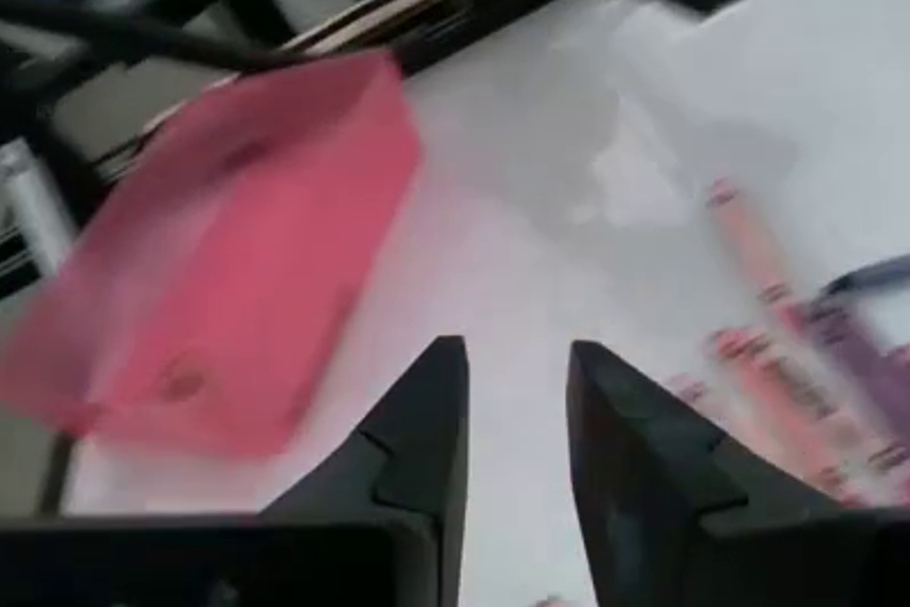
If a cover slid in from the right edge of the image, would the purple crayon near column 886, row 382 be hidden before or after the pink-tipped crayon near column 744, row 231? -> Before
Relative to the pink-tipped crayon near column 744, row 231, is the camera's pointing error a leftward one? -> Yes
